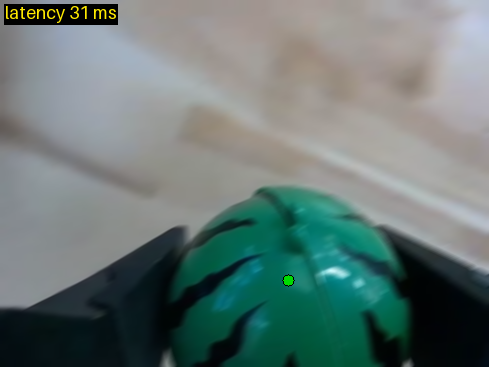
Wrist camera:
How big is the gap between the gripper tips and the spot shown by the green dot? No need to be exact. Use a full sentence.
The distance separating the spot shown by the green dot from the fingertips is 5 centimeters.

